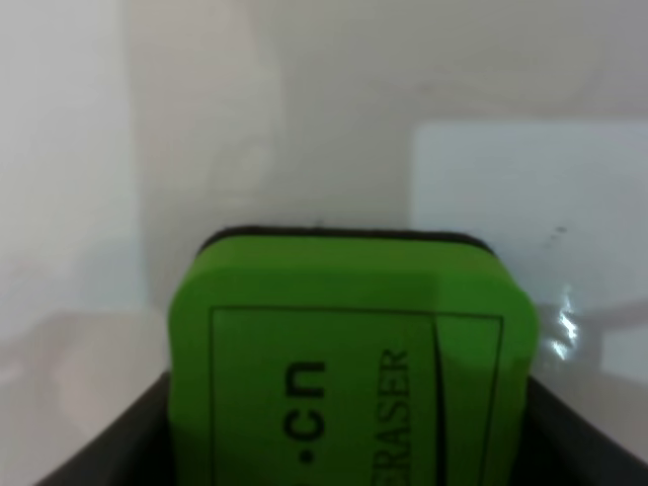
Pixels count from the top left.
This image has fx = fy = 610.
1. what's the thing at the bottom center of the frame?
It's a green eraser with dark printed lettering.
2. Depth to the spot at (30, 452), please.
About 5.3 inches.
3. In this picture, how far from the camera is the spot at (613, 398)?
Depth: 4.9 inches.
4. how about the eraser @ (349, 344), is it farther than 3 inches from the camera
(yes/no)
yes
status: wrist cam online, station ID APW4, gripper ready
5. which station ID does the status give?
The station ID is APW4.
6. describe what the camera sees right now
A close-up of a green eraser between dark gripper fingers, above a blurry, shiny surface with white and greyish-beige patches.
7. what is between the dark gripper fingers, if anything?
A green eraser is between the dark fingers at the bottom of the view.
